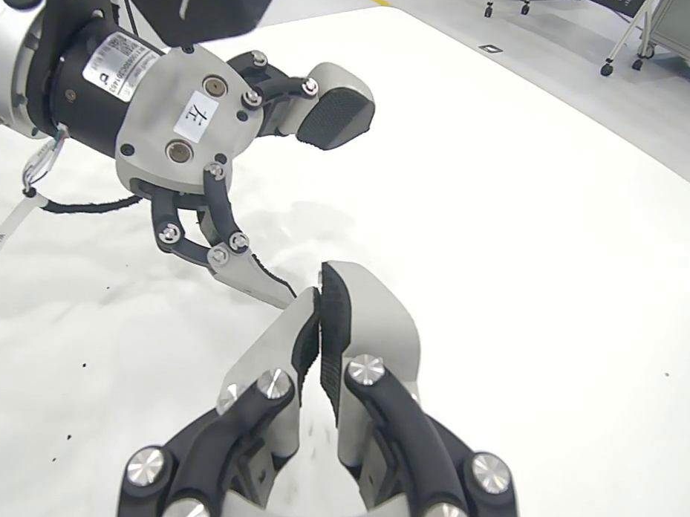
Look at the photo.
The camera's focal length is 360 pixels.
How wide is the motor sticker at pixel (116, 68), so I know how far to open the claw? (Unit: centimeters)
2.1 centimeters

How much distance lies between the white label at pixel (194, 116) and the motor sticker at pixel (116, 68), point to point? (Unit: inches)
1.4 inches

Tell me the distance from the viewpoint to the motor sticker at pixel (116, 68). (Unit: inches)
5.7 inches

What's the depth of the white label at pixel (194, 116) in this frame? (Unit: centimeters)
16.2 centimeters

